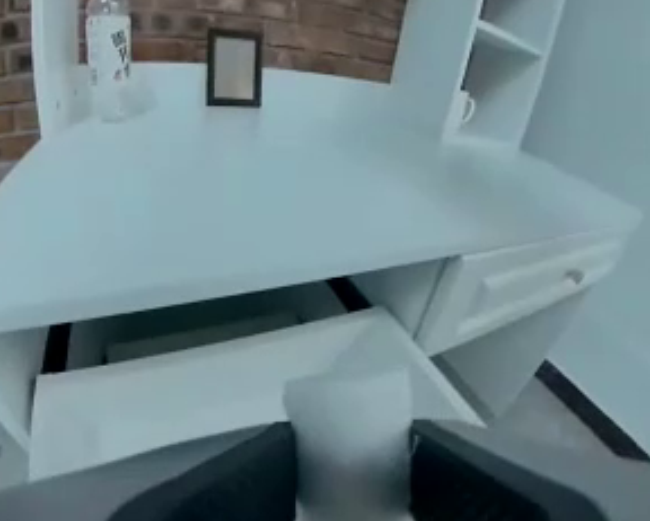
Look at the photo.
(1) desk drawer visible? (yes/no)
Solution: Yes.
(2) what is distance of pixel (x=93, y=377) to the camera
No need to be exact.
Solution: Approx. 24 cm.
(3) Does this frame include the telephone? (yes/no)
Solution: No.
